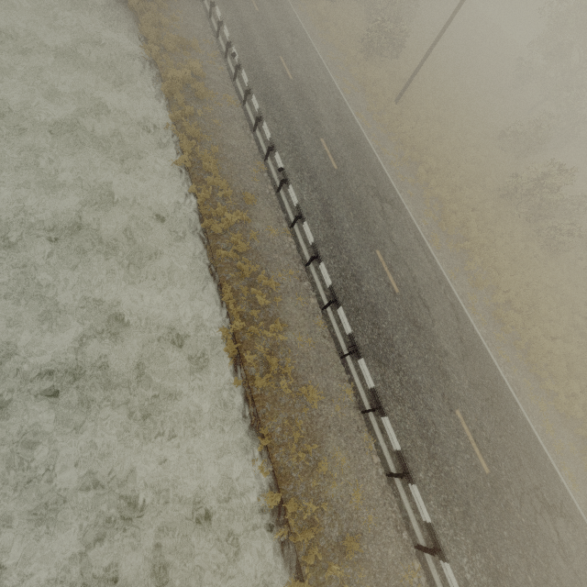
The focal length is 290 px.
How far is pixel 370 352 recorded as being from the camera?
37.1 ft

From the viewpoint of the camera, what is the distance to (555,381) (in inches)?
565

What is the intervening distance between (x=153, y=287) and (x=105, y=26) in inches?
616

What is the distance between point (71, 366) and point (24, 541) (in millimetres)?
4073

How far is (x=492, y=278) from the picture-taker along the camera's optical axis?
16.5 meters

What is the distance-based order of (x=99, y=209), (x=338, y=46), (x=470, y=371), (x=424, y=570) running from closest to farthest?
(x=424, y=570) → (x=99, y=209) → (x=470, y=371) → (x=338, y=46)

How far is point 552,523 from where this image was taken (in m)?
10.6

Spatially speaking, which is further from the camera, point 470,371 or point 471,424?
point 470,371

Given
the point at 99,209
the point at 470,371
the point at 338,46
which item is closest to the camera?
the point at 99,209

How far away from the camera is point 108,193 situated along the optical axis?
37.8 feet

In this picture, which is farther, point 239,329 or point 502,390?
point 502,390

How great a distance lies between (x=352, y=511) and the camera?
889 cm

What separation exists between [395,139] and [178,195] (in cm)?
1498

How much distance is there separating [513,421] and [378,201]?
459 inches

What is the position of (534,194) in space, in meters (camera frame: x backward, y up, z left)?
(-18.72, 6.29, -15.36)

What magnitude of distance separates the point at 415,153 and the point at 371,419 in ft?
53.8

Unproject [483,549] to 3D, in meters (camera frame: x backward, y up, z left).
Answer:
(-9.41, -8.22, -6.10)

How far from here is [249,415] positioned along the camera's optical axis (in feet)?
30.9

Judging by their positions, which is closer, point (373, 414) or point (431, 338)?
point (373, 414)

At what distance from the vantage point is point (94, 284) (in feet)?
32.3

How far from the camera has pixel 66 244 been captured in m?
10.1
